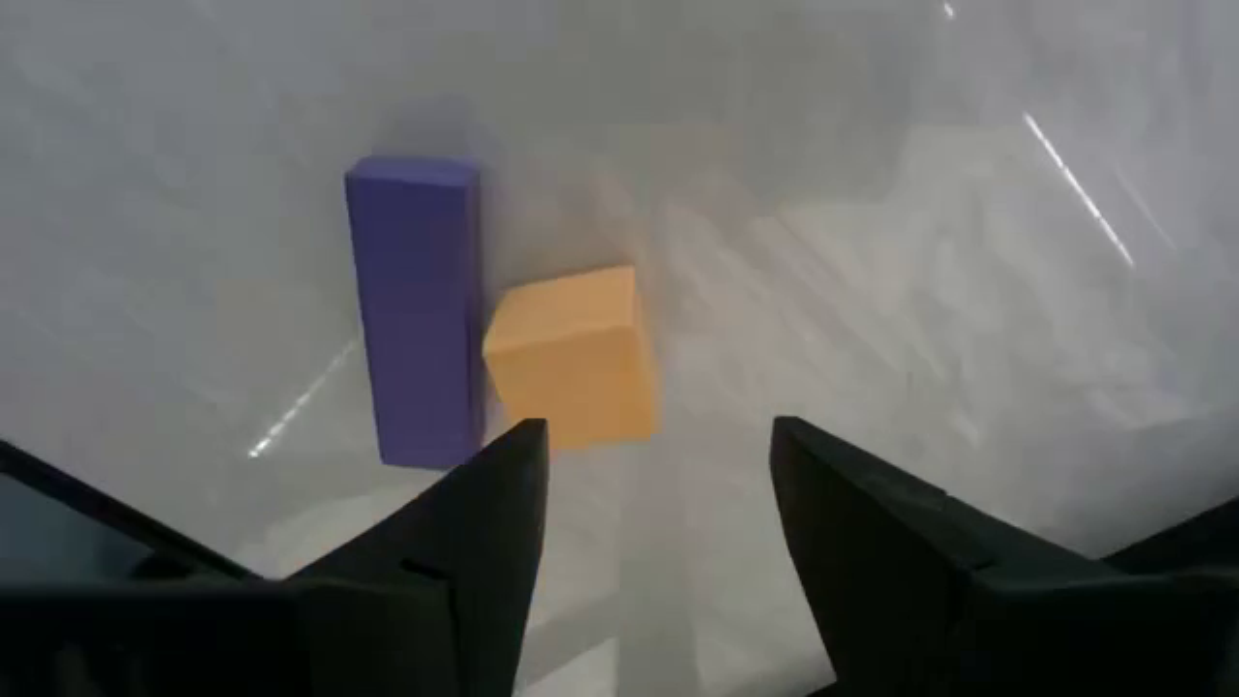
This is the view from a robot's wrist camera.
Q: Is the 5 centimeters finger gap wide enough to fit the orange block at (572, 359)?
A: yes
Q: How must the purple bar at (413, 308) translate in the camera frame (left/right, up/down, forward/back) to arrive where the orange block at (572, 359) is? I need it in cm.
A: right 3 centimeters, then down 1 centimeter, then back 1 centimeter
